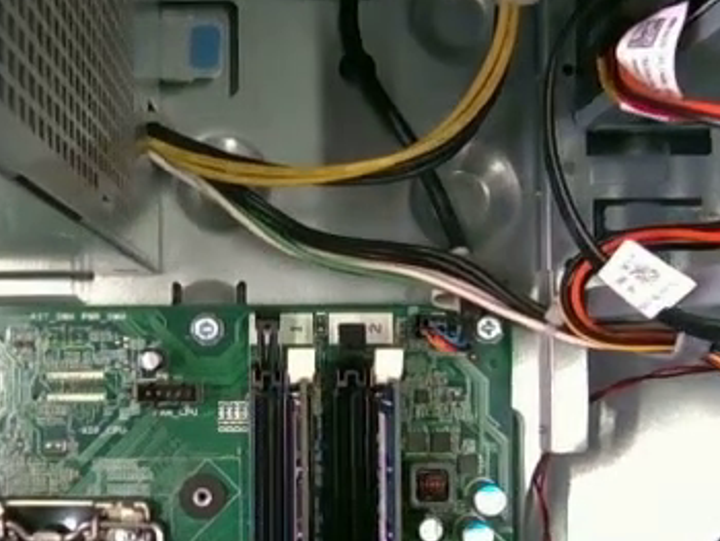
Determine whether the surface at 110,91 is positioned farther from the camera than the surface at 77,424. Return a boolean.
Answer: False
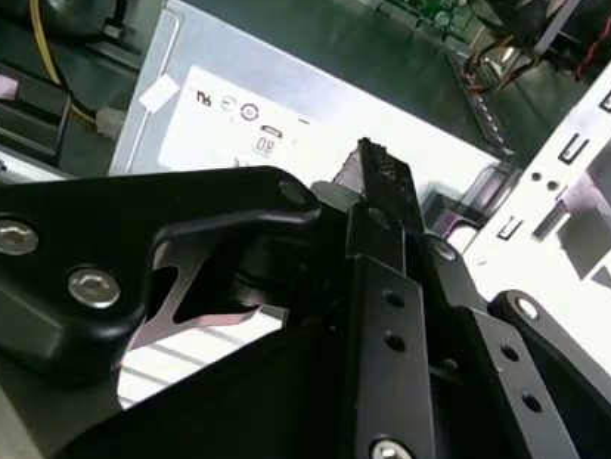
Determine whether the surface at 385,223 is positioned farther from the camera than the grey power supply at 306,59. Return a boolean.
Answer: False
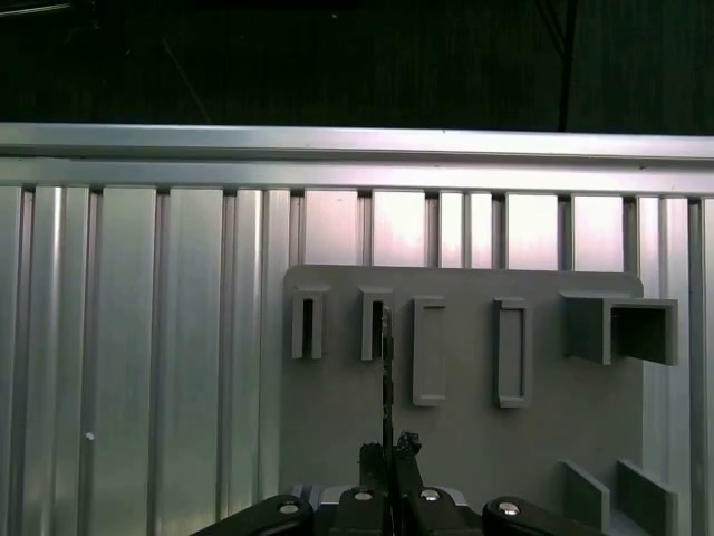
Determine whether the surface at 42,289 is positioned farther from the camera than the surface at 134,116. Return a boolean.
Answer: False
